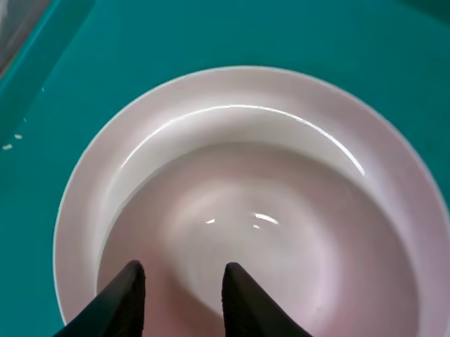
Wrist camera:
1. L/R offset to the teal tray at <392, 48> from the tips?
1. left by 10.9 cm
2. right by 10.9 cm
2
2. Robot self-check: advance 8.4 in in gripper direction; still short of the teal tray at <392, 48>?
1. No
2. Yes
1
